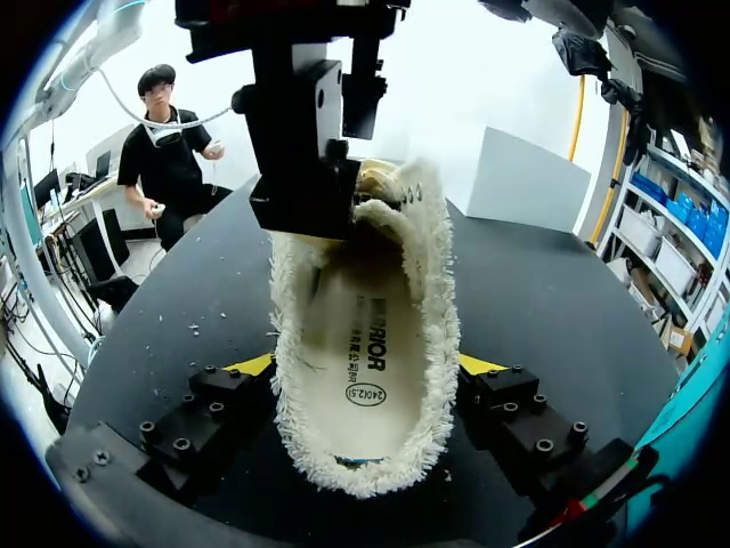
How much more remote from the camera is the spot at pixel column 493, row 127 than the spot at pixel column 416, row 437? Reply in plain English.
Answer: Looks like 176 millimetres.
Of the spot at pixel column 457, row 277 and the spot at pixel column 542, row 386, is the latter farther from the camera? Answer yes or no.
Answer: no
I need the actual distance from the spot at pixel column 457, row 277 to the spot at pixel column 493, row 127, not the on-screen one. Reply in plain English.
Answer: approx 222 millimetres
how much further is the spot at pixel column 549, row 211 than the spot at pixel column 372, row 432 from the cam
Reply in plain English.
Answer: Close to 249 millimetres.
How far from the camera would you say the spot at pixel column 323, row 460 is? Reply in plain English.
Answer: It's about 66 millimetres away.
